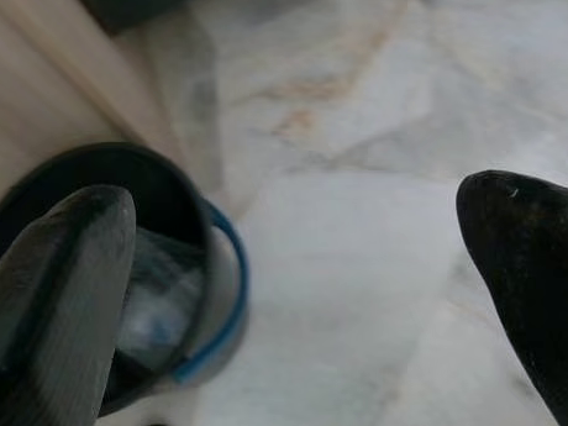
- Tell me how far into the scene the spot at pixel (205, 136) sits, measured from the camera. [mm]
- Around 869 mm.
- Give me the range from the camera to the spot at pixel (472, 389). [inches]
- That's 26.2 in.
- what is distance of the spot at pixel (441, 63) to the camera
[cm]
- Close to 83.9 cm.
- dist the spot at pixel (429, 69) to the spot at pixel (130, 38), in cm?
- About 50.8 cm, straight-line.
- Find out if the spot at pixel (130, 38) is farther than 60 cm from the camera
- Yes
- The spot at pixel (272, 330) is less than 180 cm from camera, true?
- Yes
